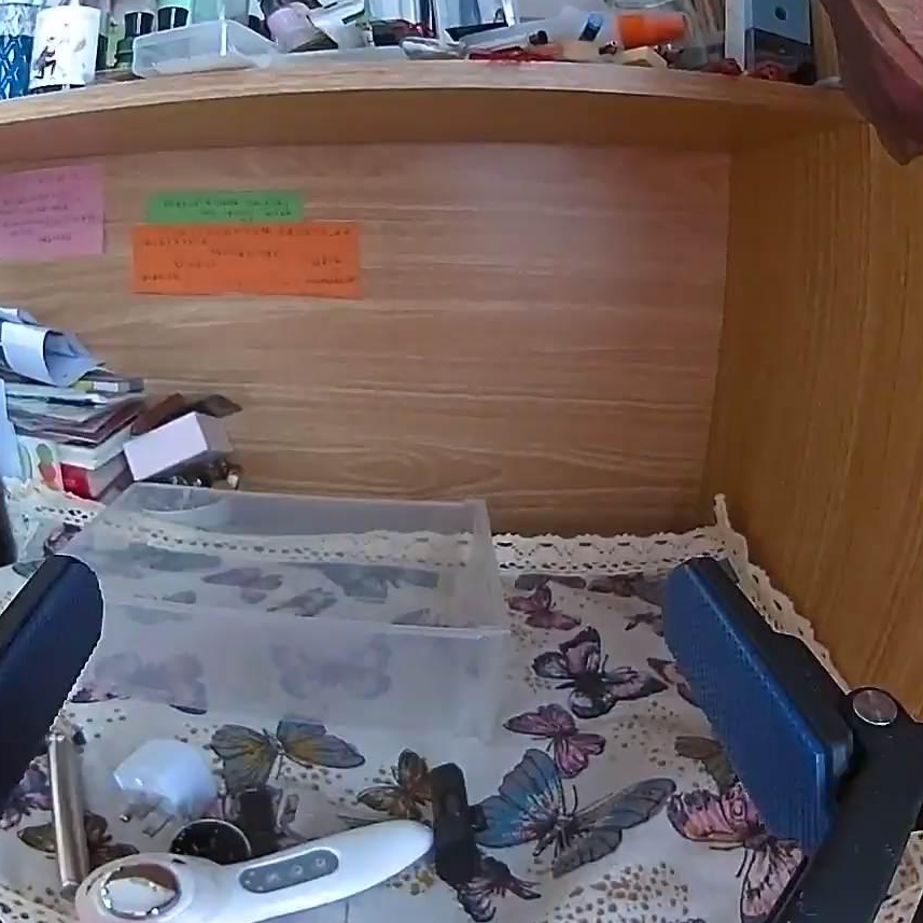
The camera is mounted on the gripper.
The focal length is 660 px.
> Should the operator aim the camera further left or right to frame the butterfly-print cloth seen at x=628, y=864 in the middle?
Options: right | left
right
> If you spun the picture half a turn, which of the orange note seen at x=269, y=256 or the white rounded gadget seen at x=150, y=903 would sit higher in the frame?
Options: the orange note | the white rounded gadget
the white rounded gadget
> With columns numbered from the right edge, is the column shift that would bring the orange note seen at x=269, y=256 to the centre positive or negative?
Options: positive | negative
negative
